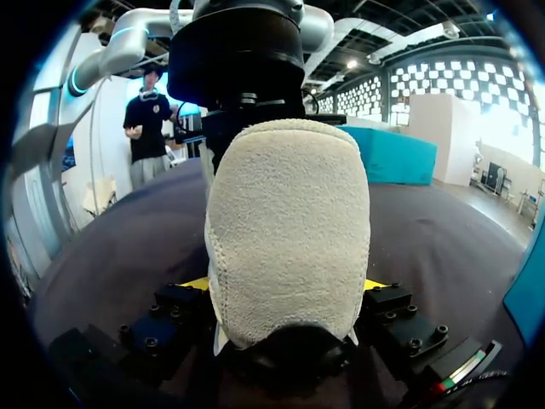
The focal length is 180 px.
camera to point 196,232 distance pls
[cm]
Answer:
About 21.8 cm.
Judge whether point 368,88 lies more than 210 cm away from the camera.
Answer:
Yes.
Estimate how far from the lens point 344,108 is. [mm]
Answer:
About 6075 mm.
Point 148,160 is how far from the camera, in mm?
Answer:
About 1091 mm.
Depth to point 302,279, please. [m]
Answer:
About 0.054 m.
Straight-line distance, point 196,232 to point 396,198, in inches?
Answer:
About 14.8 in.
